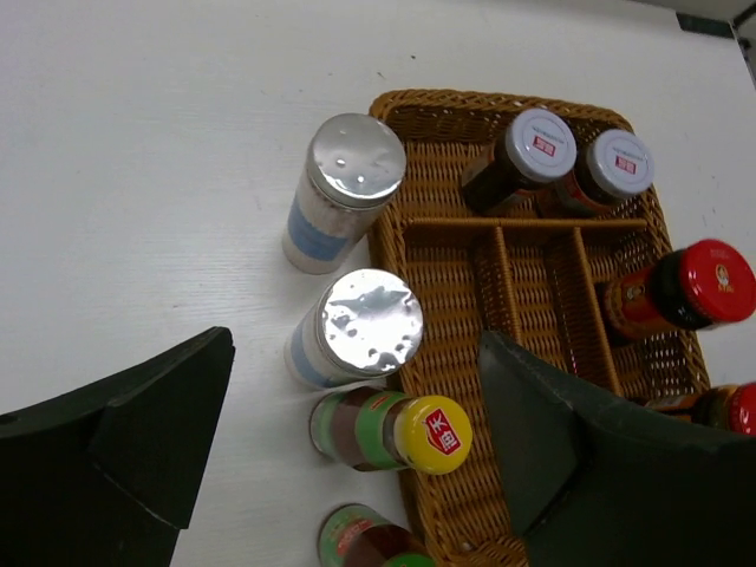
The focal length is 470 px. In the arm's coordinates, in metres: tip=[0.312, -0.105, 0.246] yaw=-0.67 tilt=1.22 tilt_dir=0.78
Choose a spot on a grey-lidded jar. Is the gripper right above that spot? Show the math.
Grey-lidded jar: pixel (356, 164)
Going straight down, the gripper lands at: (268, 398)
Error right in the picture ≈ 0.023 m
Error up in the picture ≈ 0.120 m
Picture right, in the arm's axes = (cos(yaw), sin(yaw)) = (cos(-0.67), sin(-0.67)) = (0.784, -0.621)
Picture up, in the arm's axes = (-sin(yaw), cos(yaw)) = (0.621, 0.784)
Move = error right × picture right + error up × picture up = 0.023 × (0.784, -0.621) + 0.120 × (0.621, 0.784) = (0.093, 0.080) m
Goal = tip + move = (0.312, -0.105) + (0.093, 0.080) = (0.405, -0.025) m
Distance to move = √(0.093² + 0.080²) = 0.123 m
Lined up (within 0.02 m)? 0.123 ≥ 0.02, so no
